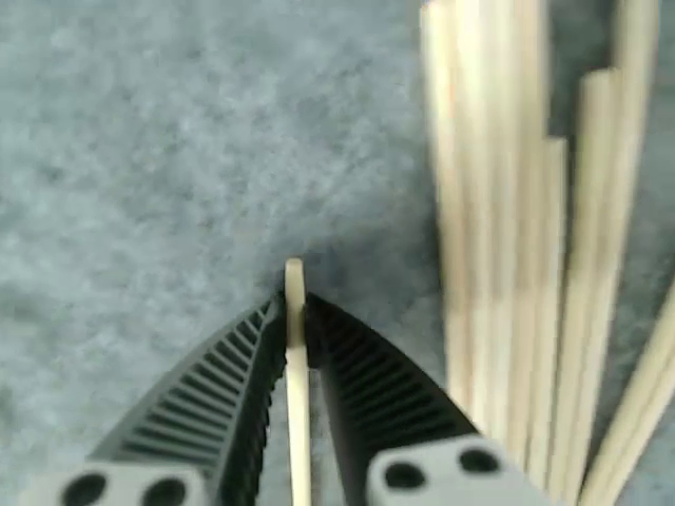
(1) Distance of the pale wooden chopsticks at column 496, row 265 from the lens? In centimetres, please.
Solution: ~11.6 cm
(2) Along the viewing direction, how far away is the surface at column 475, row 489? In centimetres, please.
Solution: ~6.8 cm
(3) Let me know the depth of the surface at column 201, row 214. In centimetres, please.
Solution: ~11.0 cm
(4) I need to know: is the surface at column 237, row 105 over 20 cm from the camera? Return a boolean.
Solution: false
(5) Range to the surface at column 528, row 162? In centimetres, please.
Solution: ~10.5 cm
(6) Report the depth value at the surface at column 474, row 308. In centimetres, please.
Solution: ~12.1 cm
